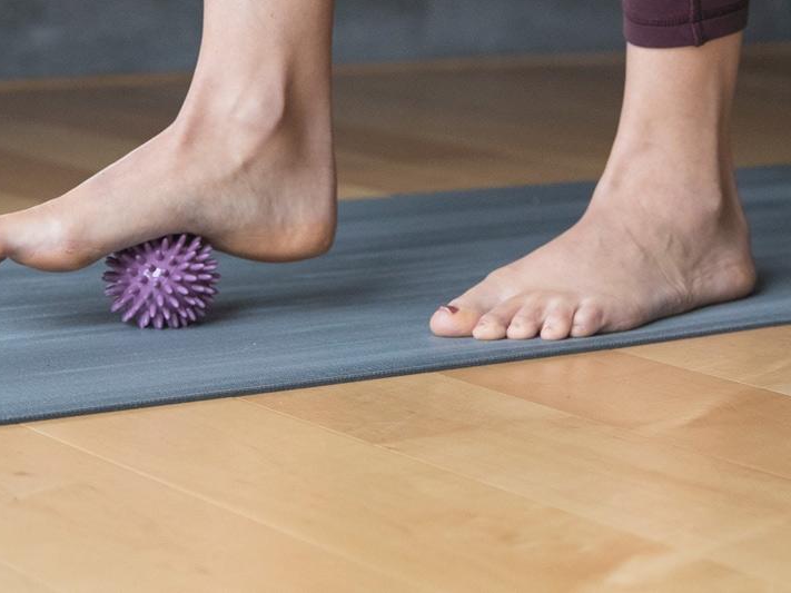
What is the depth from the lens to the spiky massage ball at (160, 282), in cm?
203.5
